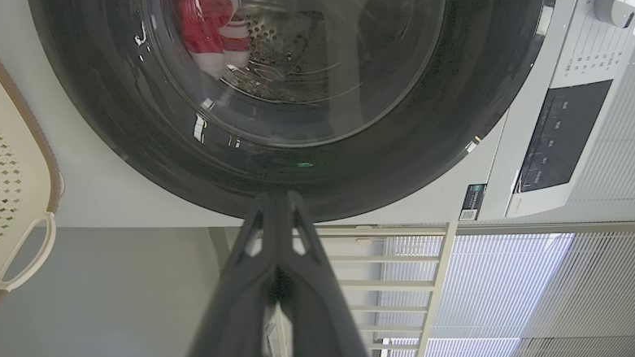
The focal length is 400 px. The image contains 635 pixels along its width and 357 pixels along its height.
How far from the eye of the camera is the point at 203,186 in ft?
1.472

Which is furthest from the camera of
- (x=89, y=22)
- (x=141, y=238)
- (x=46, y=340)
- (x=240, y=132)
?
(x=141, y=238)

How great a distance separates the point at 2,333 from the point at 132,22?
523 mm

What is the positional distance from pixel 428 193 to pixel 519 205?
0.122m

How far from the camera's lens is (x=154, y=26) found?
396 mm

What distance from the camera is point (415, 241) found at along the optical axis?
5.333 feet

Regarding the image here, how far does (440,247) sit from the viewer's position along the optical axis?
1651 millimetres

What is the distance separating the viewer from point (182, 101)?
42.7 centimetres

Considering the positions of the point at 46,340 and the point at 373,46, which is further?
the point at 46,340

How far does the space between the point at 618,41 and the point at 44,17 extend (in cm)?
55.6

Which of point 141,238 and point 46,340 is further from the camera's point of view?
point 141,238

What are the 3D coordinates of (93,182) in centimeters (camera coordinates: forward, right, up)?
(51.0, -30.1, -0.7)

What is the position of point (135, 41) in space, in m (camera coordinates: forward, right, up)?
(0.368, -0.181, 0.135)

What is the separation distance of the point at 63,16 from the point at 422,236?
4.821 ft

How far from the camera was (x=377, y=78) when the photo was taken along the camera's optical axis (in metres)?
0.438

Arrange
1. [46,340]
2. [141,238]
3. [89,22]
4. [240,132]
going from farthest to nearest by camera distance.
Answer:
[141,238]
[46,340]
[240,132]
[89,22]

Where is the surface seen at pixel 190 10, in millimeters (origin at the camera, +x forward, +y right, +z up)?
(435, -147, 196)

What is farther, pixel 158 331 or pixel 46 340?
pixel 158 331

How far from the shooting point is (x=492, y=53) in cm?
36.4

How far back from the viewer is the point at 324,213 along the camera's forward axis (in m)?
0.472

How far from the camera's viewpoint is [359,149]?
0.441m

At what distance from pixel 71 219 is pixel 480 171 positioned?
559mm

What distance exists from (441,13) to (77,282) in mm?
780
